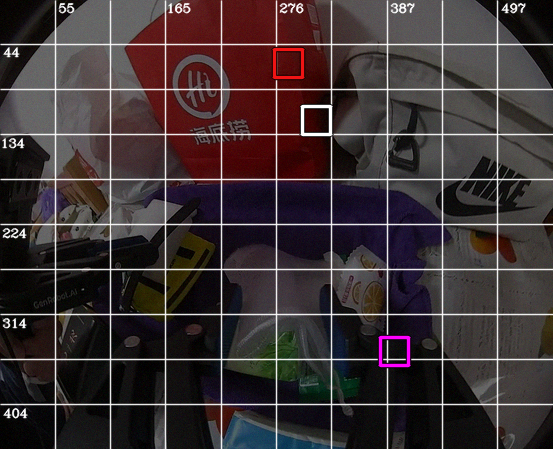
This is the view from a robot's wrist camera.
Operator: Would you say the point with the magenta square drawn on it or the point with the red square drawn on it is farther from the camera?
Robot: the point with the red square drawn on it
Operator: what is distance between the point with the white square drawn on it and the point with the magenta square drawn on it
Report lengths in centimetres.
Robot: around 22.6cm
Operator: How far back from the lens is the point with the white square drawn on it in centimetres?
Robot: around 21.0cm
